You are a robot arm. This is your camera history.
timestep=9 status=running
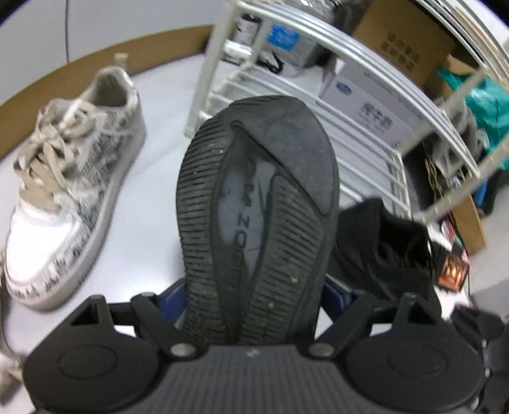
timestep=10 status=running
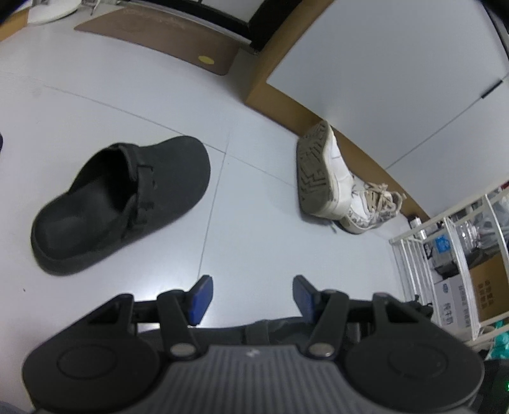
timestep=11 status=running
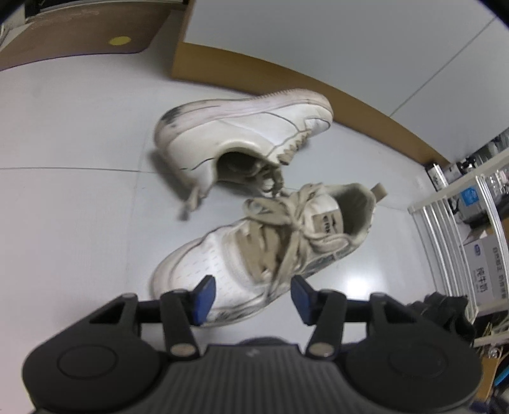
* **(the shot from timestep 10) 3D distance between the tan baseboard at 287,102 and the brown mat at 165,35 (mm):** 507
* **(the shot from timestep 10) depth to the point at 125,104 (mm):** 375
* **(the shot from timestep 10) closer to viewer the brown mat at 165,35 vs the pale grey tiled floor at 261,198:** pale grey tiled floor
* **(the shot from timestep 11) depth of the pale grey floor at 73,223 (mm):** 231
